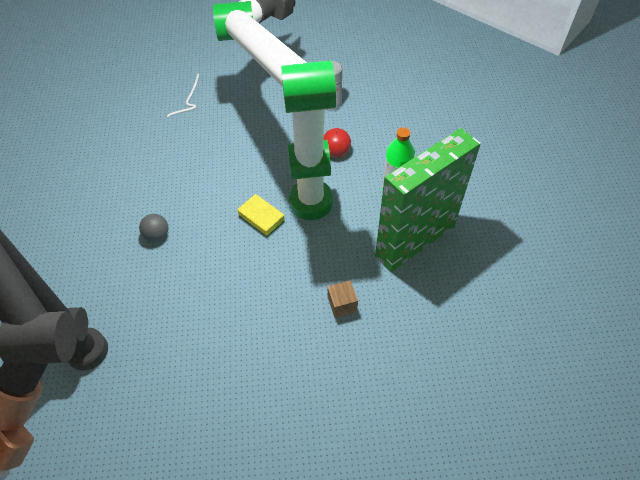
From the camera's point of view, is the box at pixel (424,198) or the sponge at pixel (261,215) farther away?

Of the sponge at pixel (261,215) and the box at pixel (424,198), the one sitting further away is the sponge.

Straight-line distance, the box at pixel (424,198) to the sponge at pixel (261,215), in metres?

The box at pixel (424,198) and the sponge at pixel (261,215) are 0.42 metres apart.

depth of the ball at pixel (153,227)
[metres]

The ball at pixel (153,227) has a depth from the camera of 1.30 metres.

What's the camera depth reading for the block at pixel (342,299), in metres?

In this image, the depth of the block at pixel (342,299) is roughly 1.19 metres.

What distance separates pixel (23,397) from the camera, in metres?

The photo places pixel (23,397) at a depth of 0.72 metres.

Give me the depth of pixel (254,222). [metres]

Pixel (254,222) sits 1.34 metres from the camera.

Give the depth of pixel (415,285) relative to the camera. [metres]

Pixel (415,285) lies at roughly 1.27 metres from the camera.

